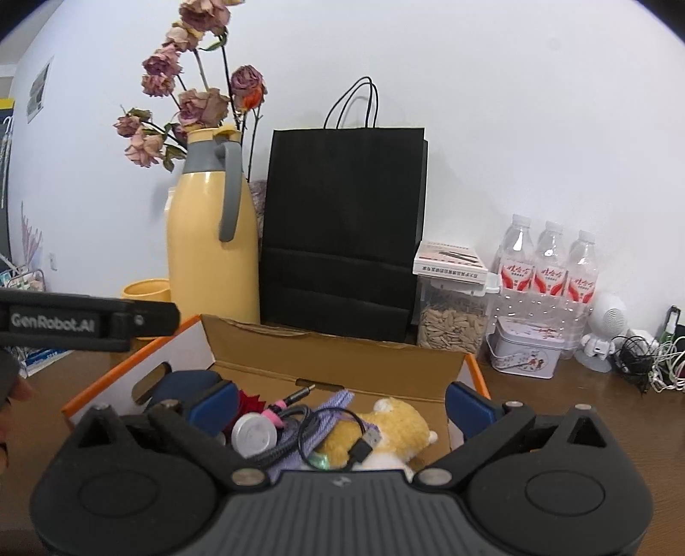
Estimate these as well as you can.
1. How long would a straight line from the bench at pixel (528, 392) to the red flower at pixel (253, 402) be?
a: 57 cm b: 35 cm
b
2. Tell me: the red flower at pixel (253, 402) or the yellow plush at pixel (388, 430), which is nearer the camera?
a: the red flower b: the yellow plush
b
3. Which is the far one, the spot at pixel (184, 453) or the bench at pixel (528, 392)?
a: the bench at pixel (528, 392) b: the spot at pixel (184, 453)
a
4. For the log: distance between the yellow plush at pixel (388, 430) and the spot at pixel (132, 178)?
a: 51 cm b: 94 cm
b
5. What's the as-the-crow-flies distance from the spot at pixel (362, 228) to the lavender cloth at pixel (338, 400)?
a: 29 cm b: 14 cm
a
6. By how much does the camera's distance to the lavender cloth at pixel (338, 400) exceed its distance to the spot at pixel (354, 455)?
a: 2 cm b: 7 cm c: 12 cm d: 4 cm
d
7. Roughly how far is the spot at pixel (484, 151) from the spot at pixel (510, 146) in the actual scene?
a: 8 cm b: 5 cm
b
